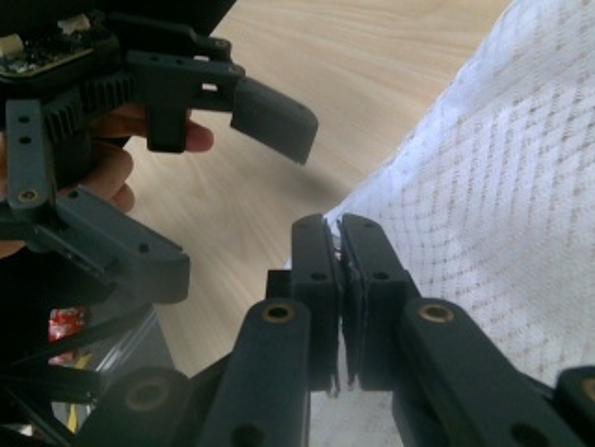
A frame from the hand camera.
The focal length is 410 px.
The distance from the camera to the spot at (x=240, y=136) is 28.0 cm.
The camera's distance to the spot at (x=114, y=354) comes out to 144.0 cm.
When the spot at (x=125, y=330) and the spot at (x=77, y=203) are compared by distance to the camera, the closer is the spot at (x=77, y=203).
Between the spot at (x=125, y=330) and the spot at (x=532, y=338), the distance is 146.9 cm.
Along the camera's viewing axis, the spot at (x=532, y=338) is 12.2 cm out.
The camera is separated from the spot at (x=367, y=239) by 8.9 cm.
